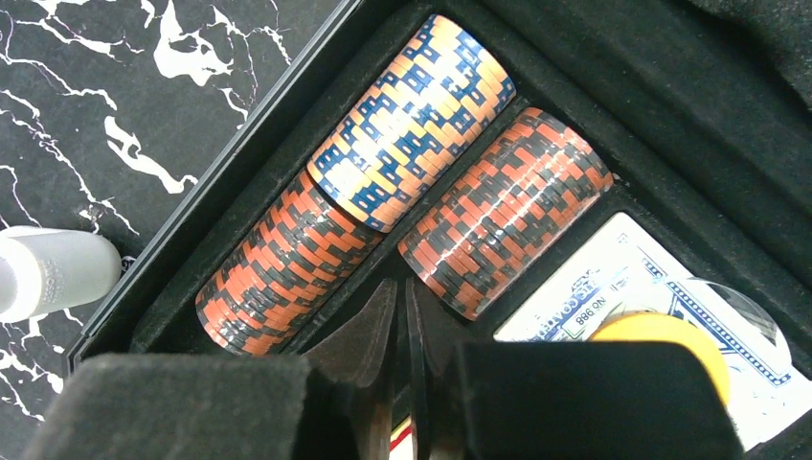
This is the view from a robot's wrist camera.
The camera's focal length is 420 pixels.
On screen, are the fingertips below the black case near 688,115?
Yes.
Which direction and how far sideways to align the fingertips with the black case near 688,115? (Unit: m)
Right 0.076 meters.
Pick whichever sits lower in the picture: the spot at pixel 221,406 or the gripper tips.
The spot at pixel 221,406.
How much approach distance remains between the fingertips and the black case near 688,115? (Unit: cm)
1.1 centimeters.
